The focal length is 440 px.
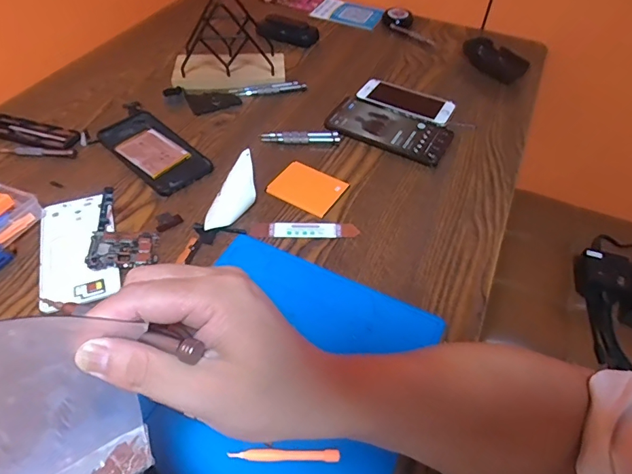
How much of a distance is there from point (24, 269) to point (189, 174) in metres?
0.201

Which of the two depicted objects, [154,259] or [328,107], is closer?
[154,259]

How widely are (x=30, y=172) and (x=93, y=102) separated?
0.156m

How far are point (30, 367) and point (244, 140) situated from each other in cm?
43.6

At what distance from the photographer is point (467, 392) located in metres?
0.291

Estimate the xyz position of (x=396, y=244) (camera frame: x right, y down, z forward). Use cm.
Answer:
(8.7, 0.8, 47.7)

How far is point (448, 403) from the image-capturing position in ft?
0.920

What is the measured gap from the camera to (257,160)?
557mm

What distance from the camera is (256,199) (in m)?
0.514

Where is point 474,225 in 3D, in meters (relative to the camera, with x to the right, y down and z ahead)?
(0.179, -0.013, 0.495)

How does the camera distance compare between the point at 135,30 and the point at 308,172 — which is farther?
the point at 135,30

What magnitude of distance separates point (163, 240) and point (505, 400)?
1.171ft

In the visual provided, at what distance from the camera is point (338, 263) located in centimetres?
46.1

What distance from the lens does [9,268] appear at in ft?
1.466

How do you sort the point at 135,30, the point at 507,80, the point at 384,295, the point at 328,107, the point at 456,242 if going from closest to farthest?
1. the point at 384,295
2. the point at 456,242
3. the point at 328,107
4. the point at 507,80
5. the point at 135,30

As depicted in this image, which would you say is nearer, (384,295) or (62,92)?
(384,295)

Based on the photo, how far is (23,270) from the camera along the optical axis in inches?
17.50

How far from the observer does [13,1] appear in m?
1.141

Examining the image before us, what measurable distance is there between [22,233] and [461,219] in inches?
18.94

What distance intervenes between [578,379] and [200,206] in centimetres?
39.9

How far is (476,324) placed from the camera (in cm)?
41.8

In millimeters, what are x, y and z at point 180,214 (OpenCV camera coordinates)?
(-154, -26, 498)

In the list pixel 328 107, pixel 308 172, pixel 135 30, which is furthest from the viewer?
pixel 135 30
